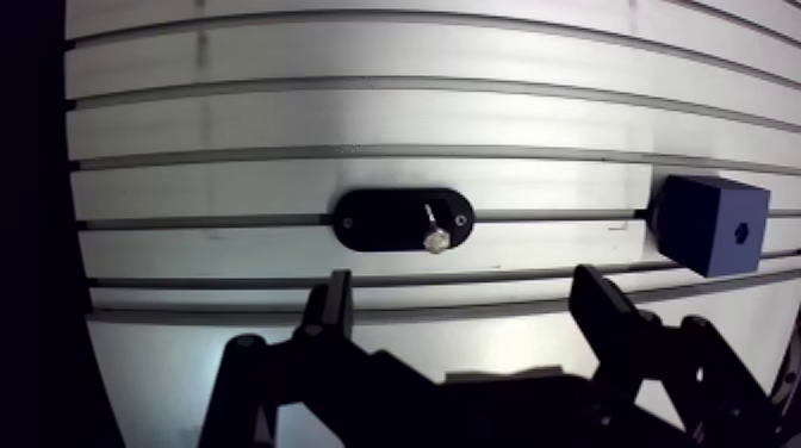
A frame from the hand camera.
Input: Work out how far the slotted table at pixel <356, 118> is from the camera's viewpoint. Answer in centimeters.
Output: 31.9 cm.
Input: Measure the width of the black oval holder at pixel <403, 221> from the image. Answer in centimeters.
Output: 4.5 cm.
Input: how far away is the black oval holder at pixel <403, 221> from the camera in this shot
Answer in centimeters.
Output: 32.9 cm.
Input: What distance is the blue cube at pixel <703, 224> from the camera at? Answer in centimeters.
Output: 30.5 cm.
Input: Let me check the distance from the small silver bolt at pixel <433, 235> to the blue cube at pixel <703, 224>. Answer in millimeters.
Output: 229 mm.
